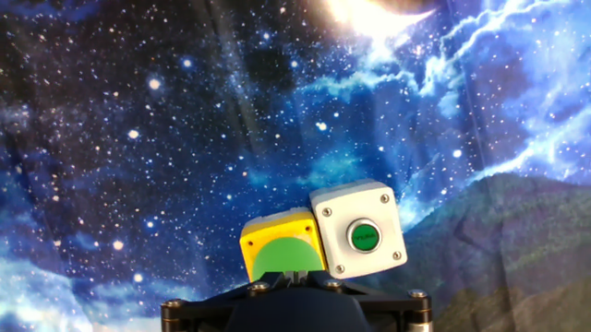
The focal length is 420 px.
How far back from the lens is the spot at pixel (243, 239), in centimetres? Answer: Looks like 36.7 centimetres.
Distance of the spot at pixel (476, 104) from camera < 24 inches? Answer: Yes.
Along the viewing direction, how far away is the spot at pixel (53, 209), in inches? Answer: The depth is 16.4 inches.
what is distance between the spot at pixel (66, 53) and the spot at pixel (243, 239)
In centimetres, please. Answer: roughly 24.9 centimetres
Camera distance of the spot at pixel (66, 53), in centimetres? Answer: 40.2 centimetres or so.
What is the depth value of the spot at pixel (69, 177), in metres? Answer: That's 0.414 metres.
